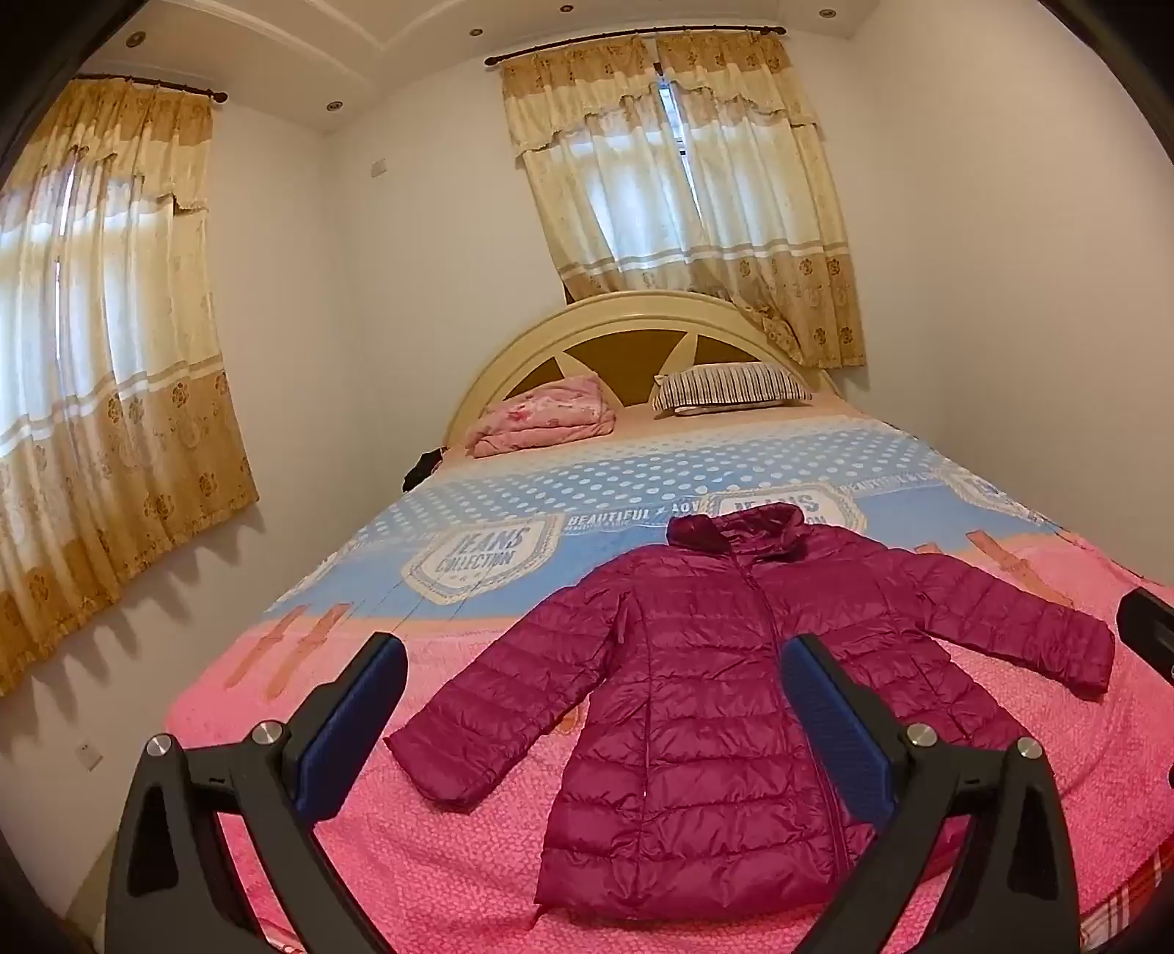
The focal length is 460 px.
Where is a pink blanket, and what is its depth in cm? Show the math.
Location: (560, 412)
Endpoints: (470, 430), (606, 402)
Apparent size = sqrt((606 - 470)^2 + (430 - 402)^2) = 139 px
Physical size: about 53.3 cm
Depth = focal length * physical size / apparent size = 460 * 53.3 / 139 = 176.4 cm
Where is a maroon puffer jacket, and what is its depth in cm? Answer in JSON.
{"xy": [695, 803], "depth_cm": 28.7}
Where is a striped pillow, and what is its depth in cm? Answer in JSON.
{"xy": [703, 389], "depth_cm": 163.1}
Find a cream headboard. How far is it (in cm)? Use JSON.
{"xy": [621, 336], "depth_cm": 187.3}
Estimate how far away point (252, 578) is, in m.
1.38
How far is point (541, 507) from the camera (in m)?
1.02
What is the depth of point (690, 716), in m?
0.36
